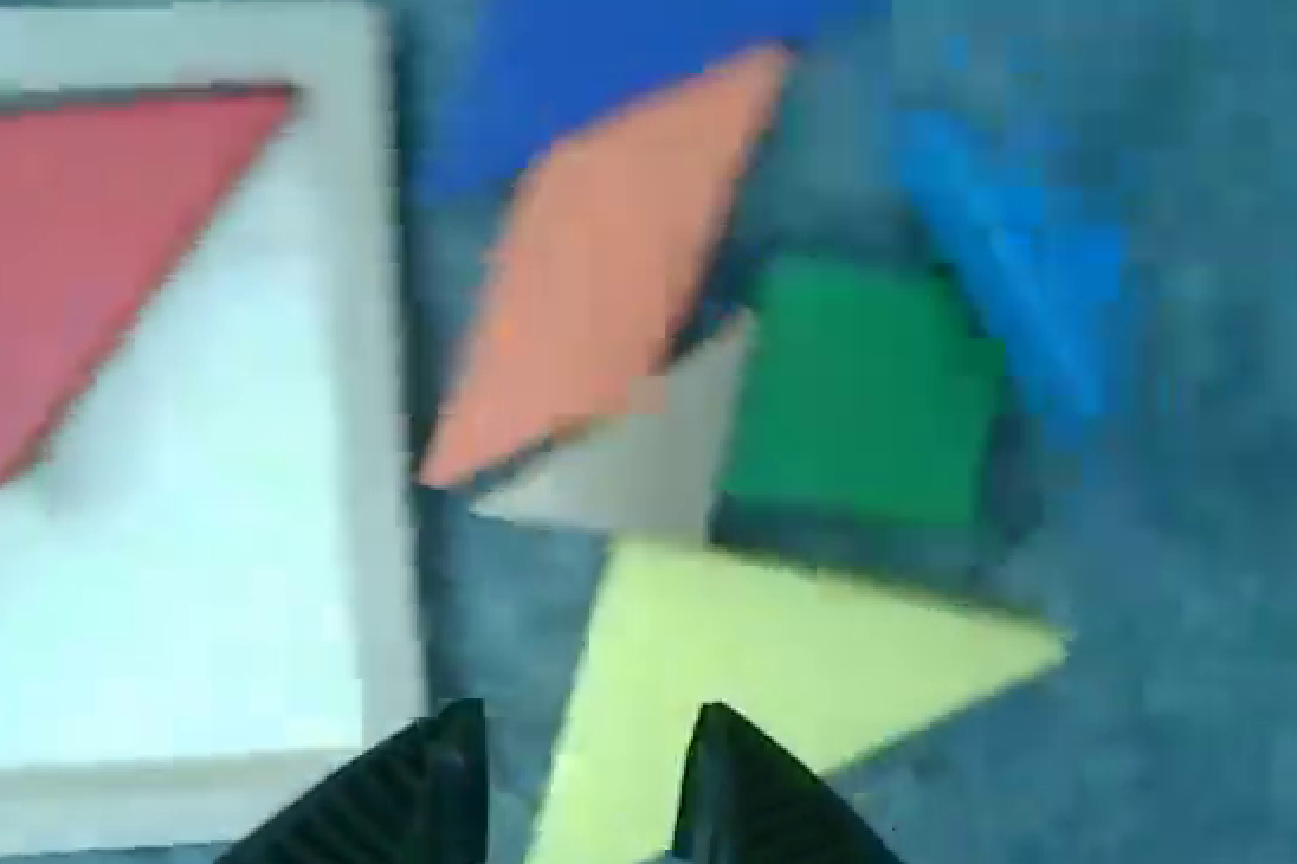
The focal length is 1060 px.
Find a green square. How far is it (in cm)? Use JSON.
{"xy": [869, 405], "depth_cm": 15.0}
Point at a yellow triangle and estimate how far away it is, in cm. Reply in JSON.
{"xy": [843, 666], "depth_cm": 15.6}
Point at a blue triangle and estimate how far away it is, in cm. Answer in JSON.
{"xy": [559, 62], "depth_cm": 13.4}
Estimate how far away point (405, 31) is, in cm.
14.0
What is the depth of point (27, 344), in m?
0.143
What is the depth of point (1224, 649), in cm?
16.6
